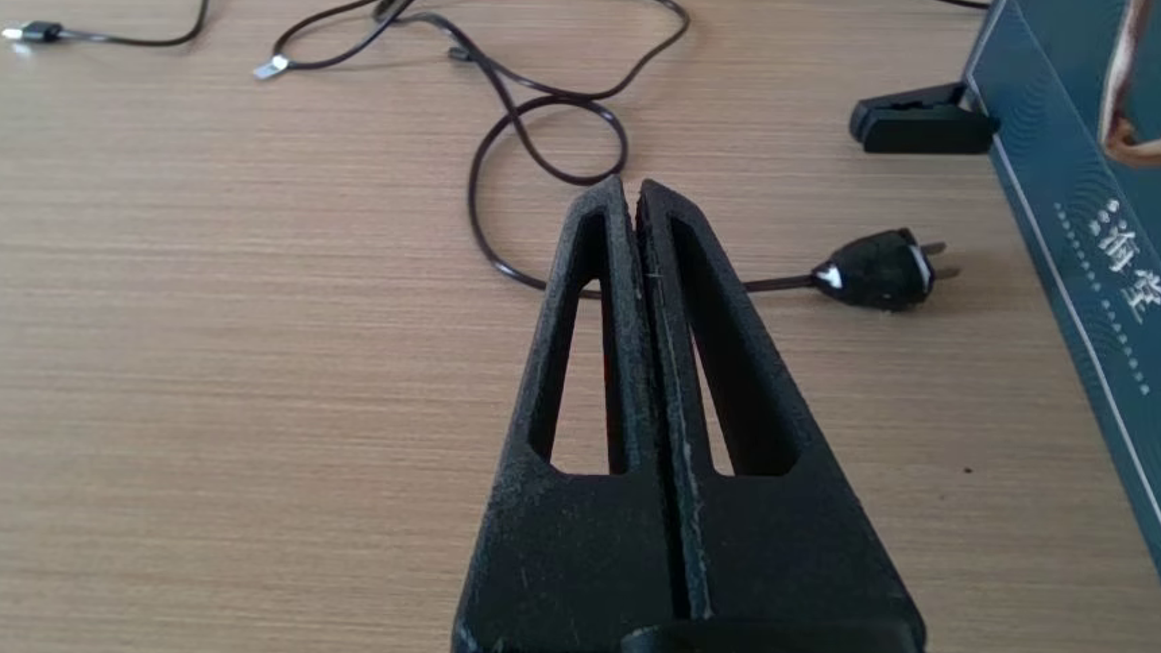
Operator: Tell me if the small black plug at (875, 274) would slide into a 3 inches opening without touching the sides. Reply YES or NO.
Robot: YES
